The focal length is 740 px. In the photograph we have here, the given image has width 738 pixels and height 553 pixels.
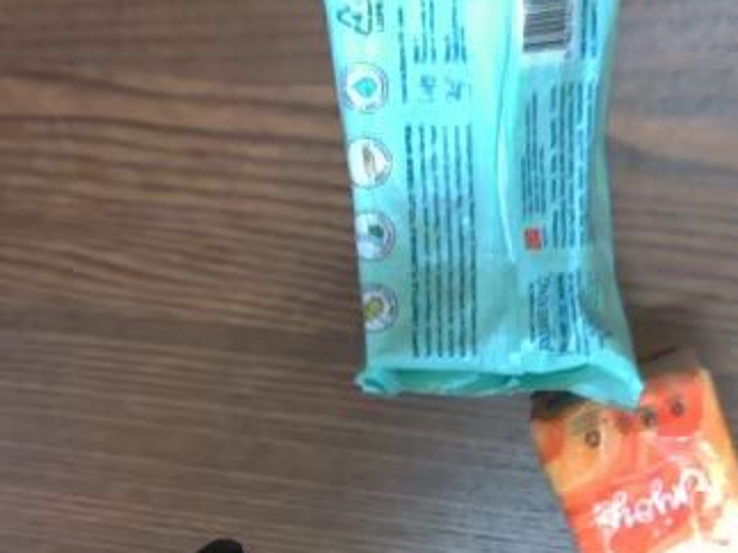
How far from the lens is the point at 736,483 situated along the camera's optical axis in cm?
17.0

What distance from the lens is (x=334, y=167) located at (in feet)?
0.736

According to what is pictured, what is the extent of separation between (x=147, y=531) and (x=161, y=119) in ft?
0.452

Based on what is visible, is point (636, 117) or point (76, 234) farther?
point (76, 234)

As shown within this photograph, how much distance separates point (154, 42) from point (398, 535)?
0.550 ft

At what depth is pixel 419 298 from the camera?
0.648 ft

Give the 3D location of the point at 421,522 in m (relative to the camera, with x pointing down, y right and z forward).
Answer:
(0.080, 0.017, 0.240)

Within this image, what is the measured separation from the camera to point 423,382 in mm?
198

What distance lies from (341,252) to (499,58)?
0.075 meters

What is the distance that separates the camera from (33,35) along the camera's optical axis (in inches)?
9.48

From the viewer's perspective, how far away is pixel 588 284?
0.604 ft

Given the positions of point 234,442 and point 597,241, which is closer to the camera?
point 597,241

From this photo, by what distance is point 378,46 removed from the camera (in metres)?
0.194

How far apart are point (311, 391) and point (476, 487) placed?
0.199ft

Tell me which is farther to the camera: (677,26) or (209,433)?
(209,433)

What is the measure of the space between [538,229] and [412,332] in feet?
0.141

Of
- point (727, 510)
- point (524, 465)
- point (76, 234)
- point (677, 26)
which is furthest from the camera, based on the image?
point (76, 234)

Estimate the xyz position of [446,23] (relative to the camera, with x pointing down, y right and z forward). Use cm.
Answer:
(-6.3, 2.0, 18.9)

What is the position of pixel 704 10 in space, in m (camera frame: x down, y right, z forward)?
(-0.071, 0.089, 0.188)

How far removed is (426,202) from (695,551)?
11.3 cm

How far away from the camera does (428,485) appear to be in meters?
0.237

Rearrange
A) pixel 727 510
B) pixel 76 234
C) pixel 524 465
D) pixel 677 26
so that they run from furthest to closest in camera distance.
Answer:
pixel 76 234 > pixel 524 465 > pixel 677 26 > pixel 727 510

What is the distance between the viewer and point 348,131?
0.651ft
